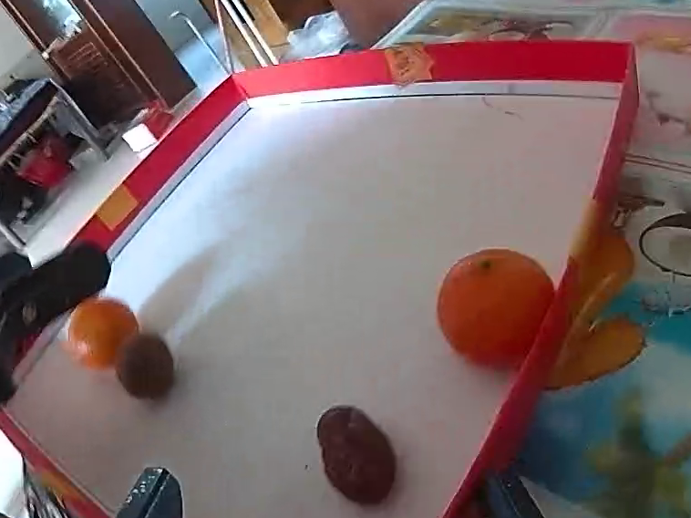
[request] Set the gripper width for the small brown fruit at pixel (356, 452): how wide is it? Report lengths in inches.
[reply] 0.8 in
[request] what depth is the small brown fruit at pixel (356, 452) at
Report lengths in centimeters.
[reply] 15.1 cm
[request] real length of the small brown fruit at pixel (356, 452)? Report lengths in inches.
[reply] 1.1 in
